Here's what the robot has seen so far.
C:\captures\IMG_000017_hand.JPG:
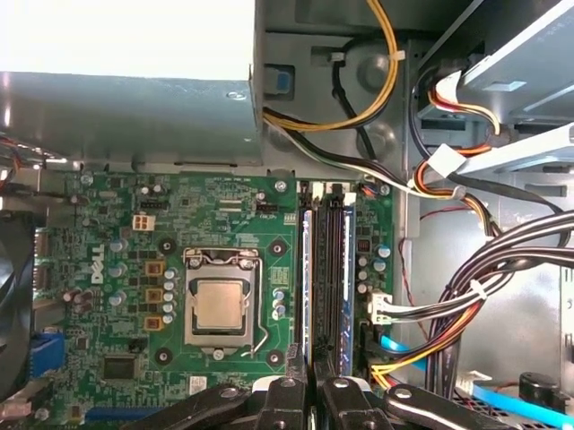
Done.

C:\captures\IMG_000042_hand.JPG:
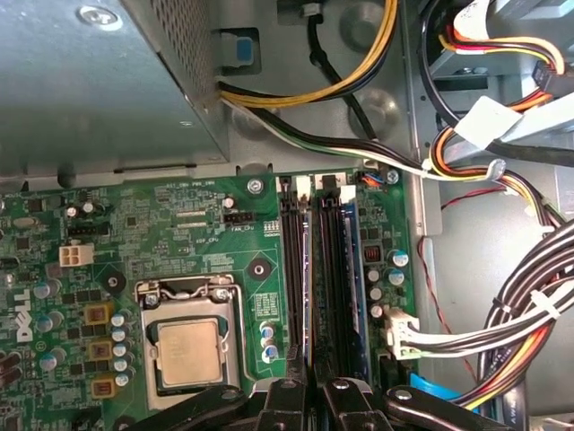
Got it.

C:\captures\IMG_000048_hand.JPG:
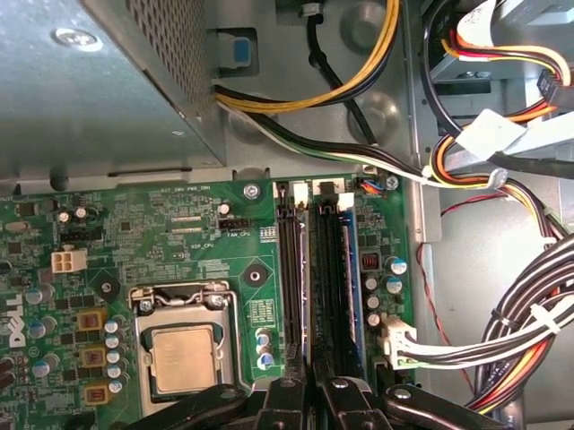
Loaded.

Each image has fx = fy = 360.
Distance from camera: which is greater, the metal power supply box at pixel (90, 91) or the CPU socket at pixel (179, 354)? The CPU socket.
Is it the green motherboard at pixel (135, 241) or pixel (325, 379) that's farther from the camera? The green motherboard at pixel (135, 241).
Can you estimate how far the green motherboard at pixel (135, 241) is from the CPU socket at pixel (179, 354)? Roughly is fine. 0.06 m.
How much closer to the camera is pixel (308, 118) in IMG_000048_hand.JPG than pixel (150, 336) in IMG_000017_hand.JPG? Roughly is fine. 0.04 m.
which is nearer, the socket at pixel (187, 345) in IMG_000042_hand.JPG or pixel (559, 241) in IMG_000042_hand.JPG Pixel (559, 241) in IMG_000042_hand.JPG.
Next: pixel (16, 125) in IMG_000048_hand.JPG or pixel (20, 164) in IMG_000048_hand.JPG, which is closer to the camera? Pixel (16, 125) in IMG_000048_hand.JPG.
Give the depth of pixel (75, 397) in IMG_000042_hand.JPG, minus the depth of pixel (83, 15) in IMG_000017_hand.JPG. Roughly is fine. 0.08 m.
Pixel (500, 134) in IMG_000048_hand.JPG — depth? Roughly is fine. 0.11 m.
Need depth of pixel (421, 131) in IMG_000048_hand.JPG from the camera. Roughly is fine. 0.19 m.
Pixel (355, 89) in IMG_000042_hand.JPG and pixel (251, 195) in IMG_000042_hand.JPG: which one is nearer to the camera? Pixel (355, 89) in IMG_000042_hand.JPG.
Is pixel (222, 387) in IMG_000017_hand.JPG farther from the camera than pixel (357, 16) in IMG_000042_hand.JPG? Nope.
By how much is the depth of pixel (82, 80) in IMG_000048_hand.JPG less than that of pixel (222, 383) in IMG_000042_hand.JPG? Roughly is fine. 0.11 m.
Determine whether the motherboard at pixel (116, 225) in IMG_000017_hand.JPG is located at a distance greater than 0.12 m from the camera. Yep.
